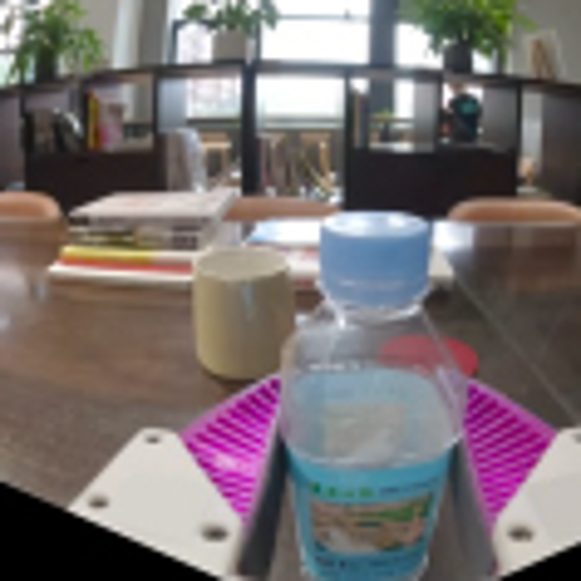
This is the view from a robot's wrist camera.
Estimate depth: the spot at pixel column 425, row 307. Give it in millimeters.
Looks like 467 mm.
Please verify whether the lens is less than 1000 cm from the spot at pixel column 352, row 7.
yep
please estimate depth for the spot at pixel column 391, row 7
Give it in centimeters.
Estimated at 508.1 cm.
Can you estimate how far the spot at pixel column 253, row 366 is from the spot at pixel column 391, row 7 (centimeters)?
It comes to 640.7 cm.
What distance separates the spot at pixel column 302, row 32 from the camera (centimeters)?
Around 533.4 cm.
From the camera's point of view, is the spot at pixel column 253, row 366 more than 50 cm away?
nope
